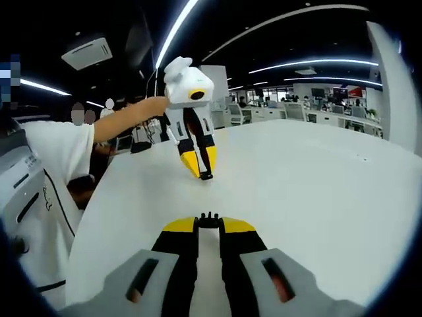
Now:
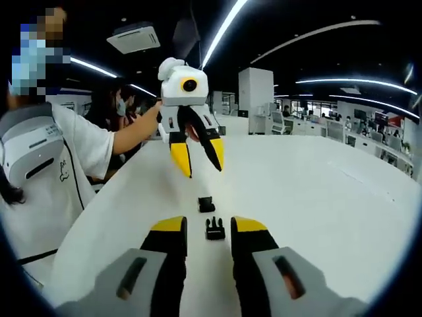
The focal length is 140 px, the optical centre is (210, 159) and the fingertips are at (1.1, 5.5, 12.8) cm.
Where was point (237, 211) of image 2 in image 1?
[224, 210]
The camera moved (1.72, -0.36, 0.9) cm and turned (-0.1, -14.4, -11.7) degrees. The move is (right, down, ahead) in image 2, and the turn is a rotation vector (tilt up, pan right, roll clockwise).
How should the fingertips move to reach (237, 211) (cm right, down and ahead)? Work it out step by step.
Same point in image 1: (224, 210)
Lens distortion: too large to triangulate
Estimated depth: about 17.5 cm
Right of the camera: about 3.6 cm
Down from the camera: about 7.0 cm
Offset = (right, down, depth) - fingertips = (3.6, 7.0, 17.5) - (1.1, 5.5, 12.8) = (2.5, 1.5, 4.7) cm
Between the fingers? no
